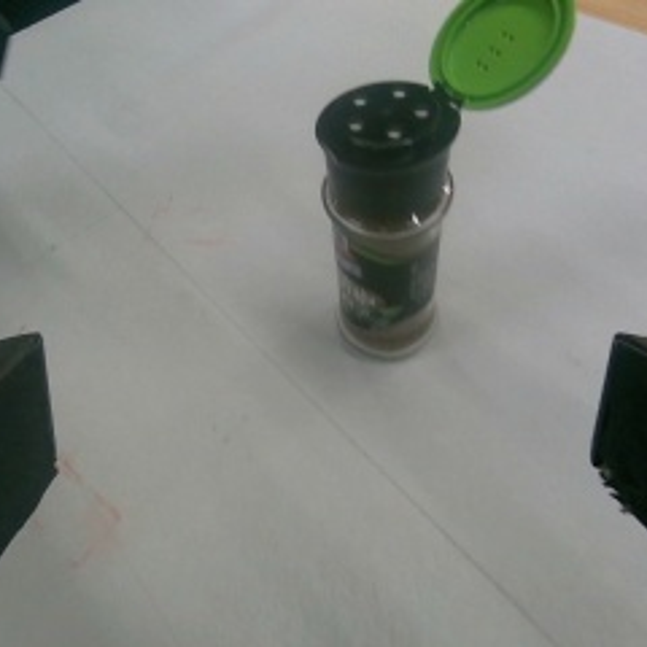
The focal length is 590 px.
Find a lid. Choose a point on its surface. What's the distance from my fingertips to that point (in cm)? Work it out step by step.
Where the fingertips would meet: pixel (315, 357), depth ≈ 11.2 cm
Lid: pixel (505, 36), depth ≈ 16.7 cm
Forward = object depth - fingertip depth = 16.7 - 11.2 = 5.5 cm
Right of the fingertips ≈ 5.9 cm
Down from the fingertips ≈ -8.9 cm
Total distance = sqrt(forward^2 + right^2 + down^2) = sqrt(5.5^2 + 5.9^2 + (-8.9)^2) = 12.0 cm
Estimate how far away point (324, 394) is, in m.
0.237
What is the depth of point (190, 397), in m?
0.246
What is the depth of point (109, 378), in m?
0.258
